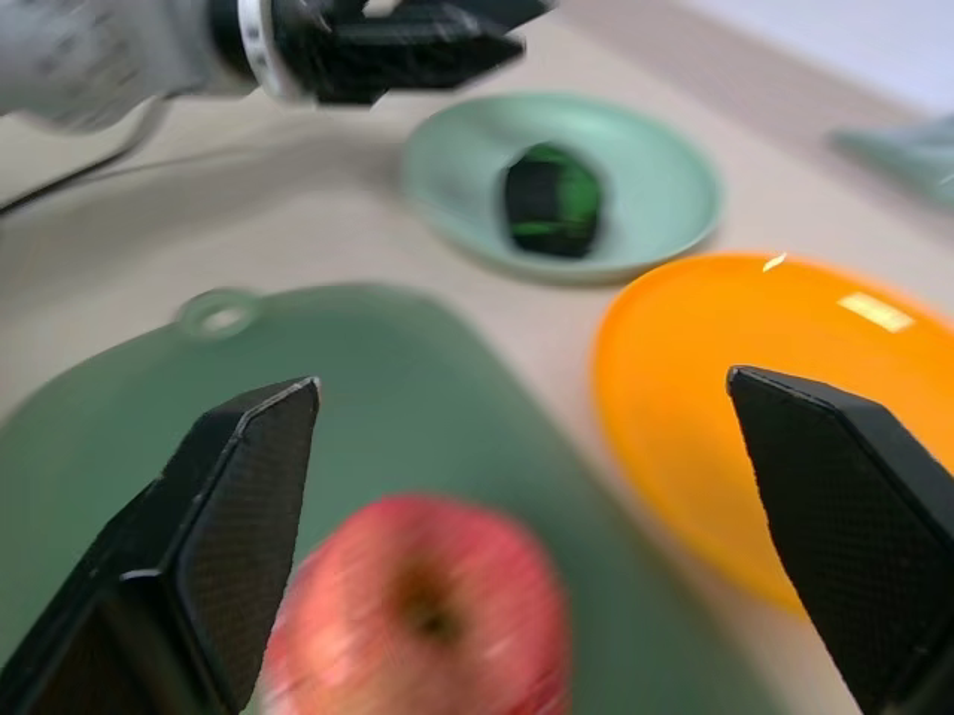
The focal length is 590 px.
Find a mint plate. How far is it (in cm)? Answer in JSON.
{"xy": [656, 179], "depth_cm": 39.1}
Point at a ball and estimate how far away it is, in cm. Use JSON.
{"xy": [550, 197], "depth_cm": 31.5}
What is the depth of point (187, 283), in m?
0.301
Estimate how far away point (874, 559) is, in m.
0.066
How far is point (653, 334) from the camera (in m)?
0.295
